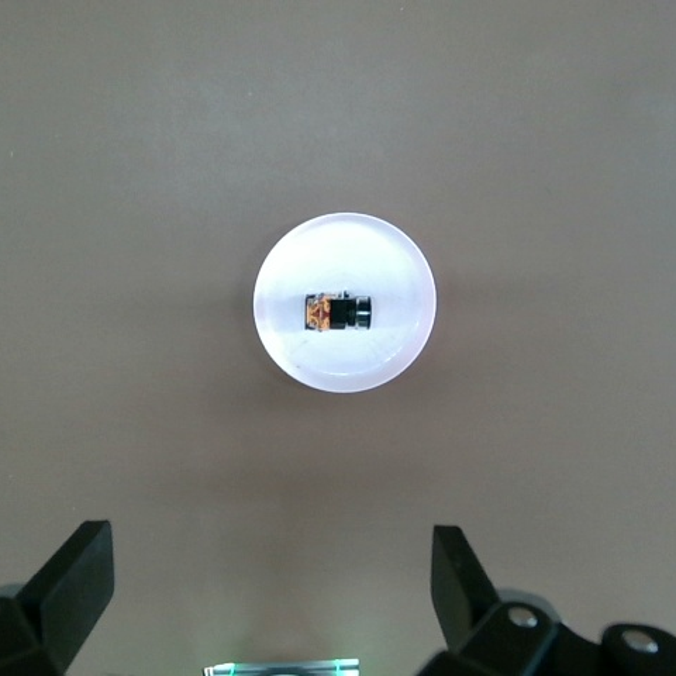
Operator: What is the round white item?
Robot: A plate or shallow dish
Operator: Teleop here, how wide is the small white plate at <345, 362> so I can set the jaws? Answer in cm.
Robot: ~18.5 centimetres.
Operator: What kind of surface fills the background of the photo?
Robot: It is a plain, smooth, grey-brown surface.
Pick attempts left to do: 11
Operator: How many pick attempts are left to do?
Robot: 11 pick attempts
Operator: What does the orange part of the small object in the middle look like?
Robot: It is mottled, with darker patches mixed into the orange.
